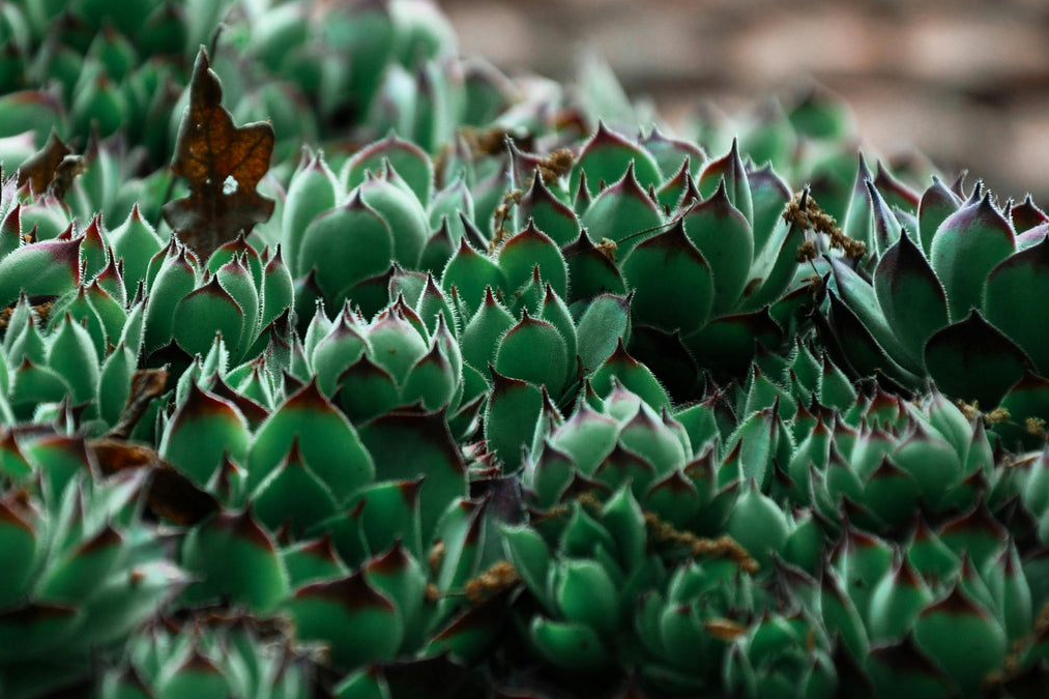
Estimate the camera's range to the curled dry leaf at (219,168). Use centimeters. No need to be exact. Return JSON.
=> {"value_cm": 49}
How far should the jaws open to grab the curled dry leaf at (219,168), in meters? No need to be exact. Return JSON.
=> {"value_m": 0.02}
